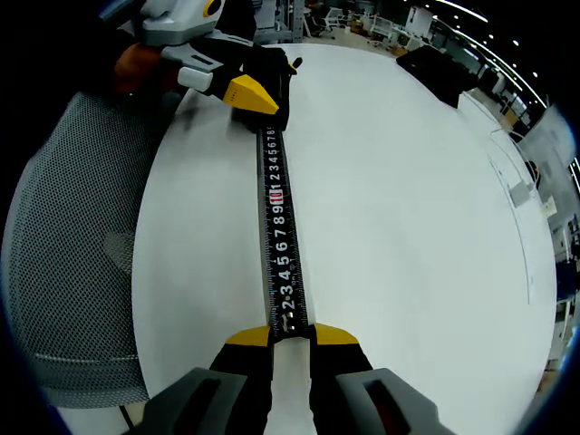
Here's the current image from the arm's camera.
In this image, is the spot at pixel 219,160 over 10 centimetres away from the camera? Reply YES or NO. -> YES.
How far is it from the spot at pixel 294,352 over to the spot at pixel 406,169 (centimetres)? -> 21 centimetres.
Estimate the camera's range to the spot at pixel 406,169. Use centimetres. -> 18 centimetres.
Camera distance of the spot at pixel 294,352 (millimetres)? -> 117 millimetres.
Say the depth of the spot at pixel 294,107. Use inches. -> 8 inches.
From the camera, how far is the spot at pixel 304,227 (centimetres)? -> 15 centimetres.
